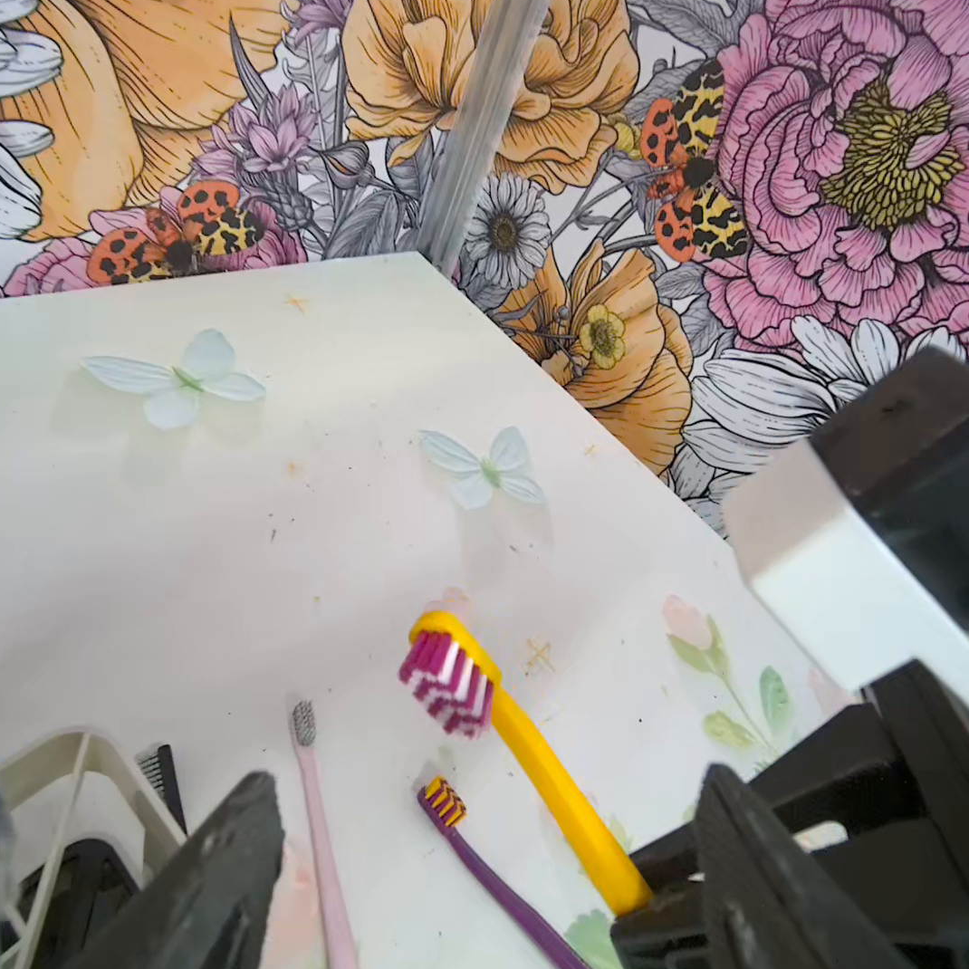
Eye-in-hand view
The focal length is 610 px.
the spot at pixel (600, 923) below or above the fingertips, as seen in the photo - Below.
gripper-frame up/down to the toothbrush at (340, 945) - Down: 20.6cm.
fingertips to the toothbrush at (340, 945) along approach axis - 8.5cm.
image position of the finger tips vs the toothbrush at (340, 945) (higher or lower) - Higher.
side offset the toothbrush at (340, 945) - Left: 6.6cm.
